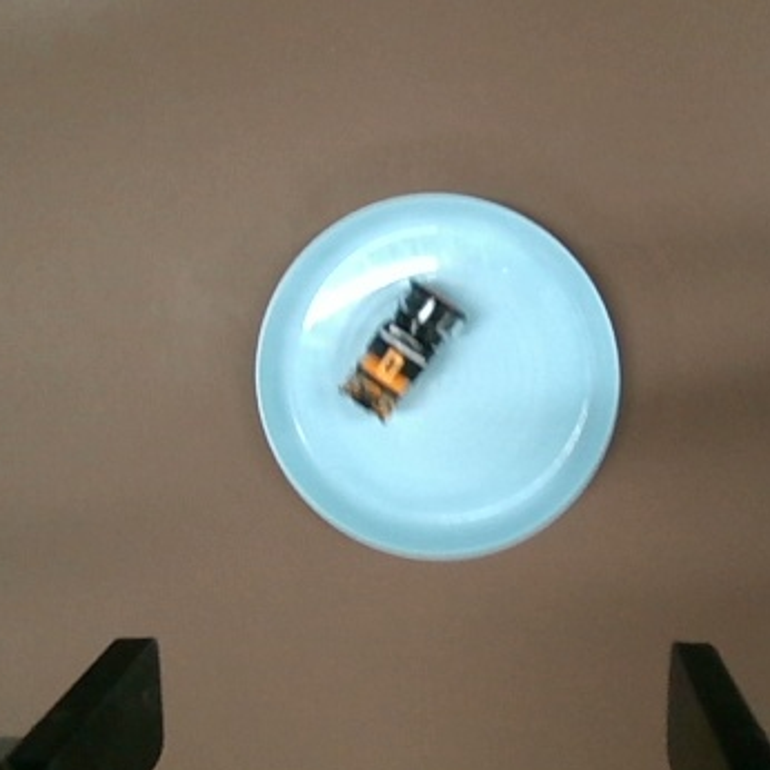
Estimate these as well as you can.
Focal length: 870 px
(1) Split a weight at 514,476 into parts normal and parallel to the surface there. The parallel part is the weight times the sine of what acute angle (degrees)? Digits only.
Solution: 10
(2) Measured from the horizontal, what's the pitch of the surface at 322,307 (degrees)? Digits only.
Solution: 14
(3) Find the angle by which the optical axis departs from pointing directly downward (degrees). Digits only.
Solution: 12
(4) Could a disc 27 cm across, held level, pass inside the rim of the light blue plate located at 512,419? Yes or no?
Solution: no
